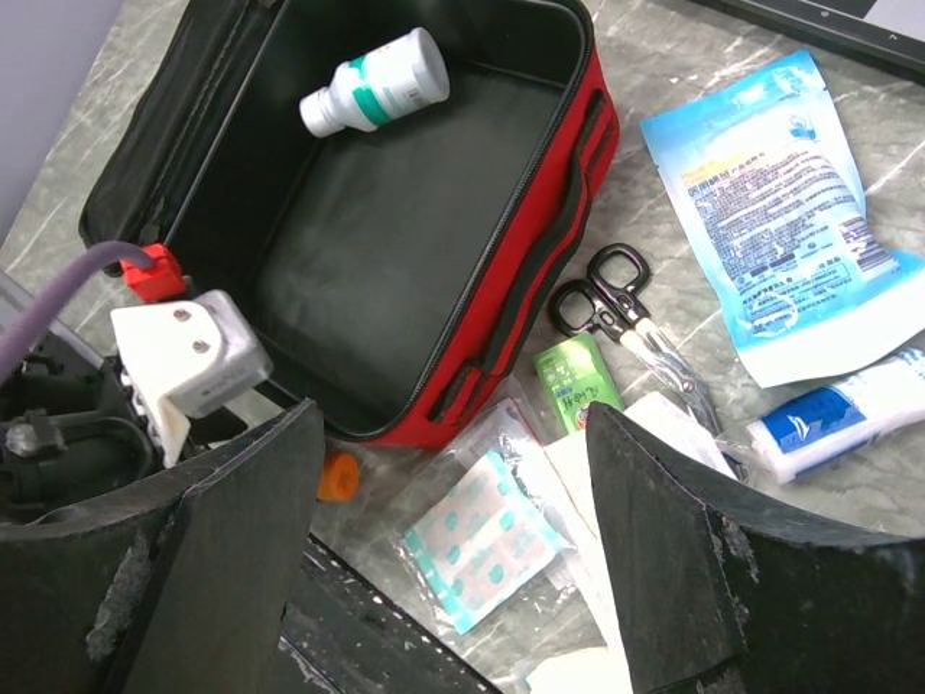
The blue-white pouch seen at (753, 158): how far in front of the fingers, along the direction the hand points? 7.8 in
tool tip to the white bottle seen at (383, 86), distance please 11.4 in
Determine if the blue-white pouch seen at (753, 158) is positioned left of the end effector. No
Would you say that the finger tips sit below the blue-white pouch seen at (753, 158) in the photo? Yes
